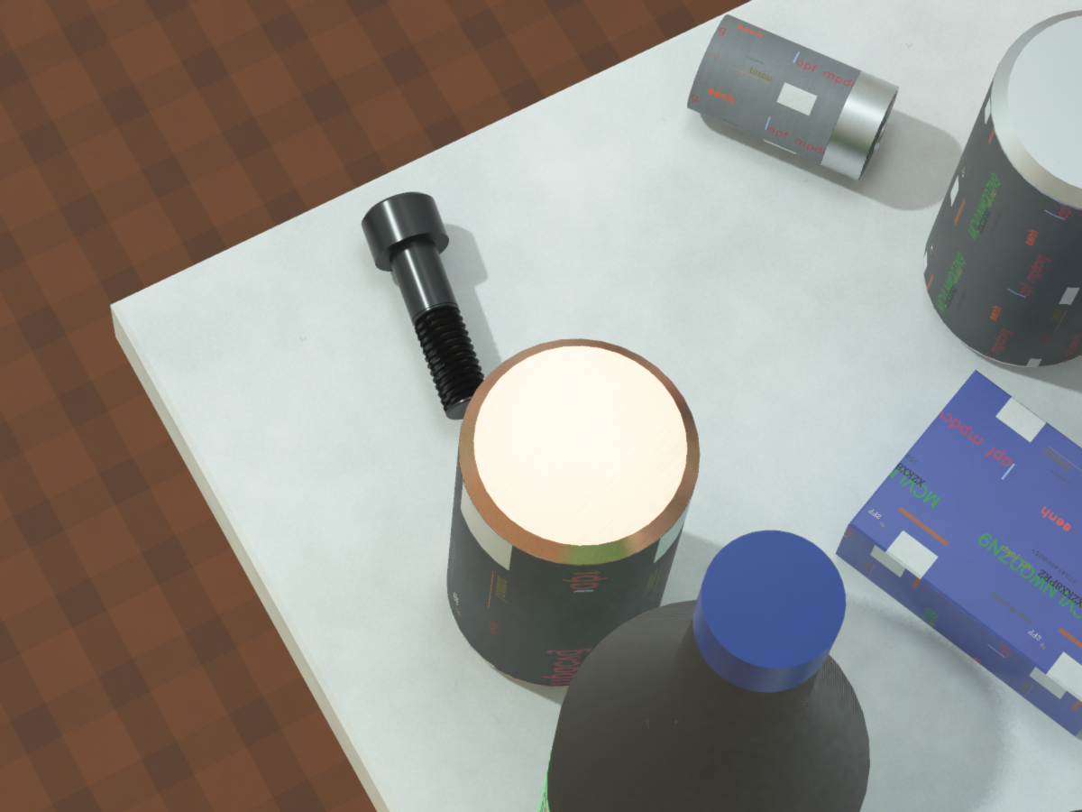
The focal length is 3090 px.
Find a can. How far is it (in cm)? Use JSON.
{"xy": [566, 503], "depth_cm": 83.2}
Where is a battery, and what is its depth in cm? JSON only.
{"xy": [793, 96], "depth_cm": 98.5}
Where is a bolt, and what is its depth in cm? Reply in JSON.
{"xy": [426, 291], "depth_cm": 96.5}
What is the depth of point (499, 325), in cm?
98.4
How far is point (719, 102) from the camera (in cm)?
99.3
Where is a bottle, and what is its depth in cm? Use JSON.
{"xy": [719, 697], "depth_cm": 66.0}
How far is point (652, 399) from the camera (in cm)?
84.5
